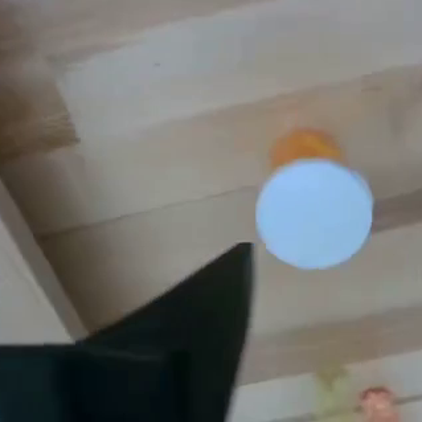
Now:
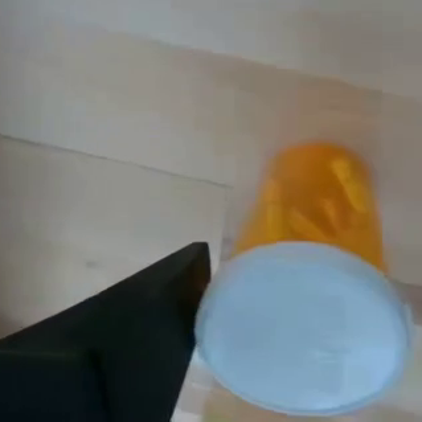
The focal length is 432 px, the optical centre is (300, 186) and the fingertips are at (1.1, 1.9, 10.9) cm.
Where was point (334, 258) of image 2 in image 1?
[315, 166]
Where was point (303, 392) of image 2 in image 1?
[327, 245]
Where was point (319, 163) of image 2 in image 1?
[297, 144]
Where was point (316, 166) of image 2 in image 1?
[296, 146]
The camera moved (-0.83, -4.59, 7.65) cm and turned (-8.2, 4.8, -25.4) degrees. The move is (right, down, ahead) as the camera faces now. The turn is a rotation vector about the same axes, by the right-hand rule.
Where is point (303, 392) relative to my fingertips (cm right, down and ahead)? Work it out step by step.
Match in image 1: (327, 245)
Lens distortion: small
Corrected for the turn = (327, 245) rotated by (8.2, -4.8, 25.4) degrees = (278, 183)
Parallax in y = 183 - 392 = -209 px
Pixels from centre = 183 - 186 = -3 px
Depth = (focal length · move down - pixels from centre · move ahead) / parallax = (432 · (-4.59) - (-3) · 7.65) / (-209) = (-1982.88 - (-22.95)) / (-209) = -1959.93 / (-209) = 9.4 cm
Right of the camera = (x - centre x) · depth / focal length = (303 - 300) · 9.4 / 432 = 0.1 cm
Down from the camera = (y - centre y) · depth / focal length = (392 - 186) · 9.4 / 432 = 4.5 cm
Offset = (right, down, depth) - fingertips = (0.1, 4.5, 9.4) - (1.1, 1.9, 10.9) = (-1.0, 2.6, -1.5) cm
Between the fingers? no
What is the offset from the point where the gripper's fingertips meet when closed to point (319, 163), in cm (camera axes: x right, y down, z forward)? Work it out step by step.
Match in image 1: (297, 144)
Lens distortion: small
Corrected for the turn = (297, 144) rotated by (8.2, -4.8, 25.4) degrees = (294, 77)
Parallax in y = 77 - 163 = -86 px
Pixels from centre = 77 - 186 = -109 px
Depth = (focal length · move down - pixels from centre · move ahead) / parallax = (432 · (-4.59) - (-109) · 7.65) / (-86) = (-1982.88 - (-833.85)) / (-86) = -1149.03 / (-86) = 13.4 cm
Right of the camera = (x - centre x) · depth / focal length = (319 - 300) · 13.4 / 432 = 0.6 cm
Down from the camera = (y - centre y) · depth / focal length = (163 - 186) · 13.4 / 432 = -0.7 cm
Offset = (right, down, depth) - fingertips = (0.6, -0.7, 13.4) - (1.1, 1.9, 10.9) = (-0.5, -2.6, 2.5) cm
Between the fingers? no
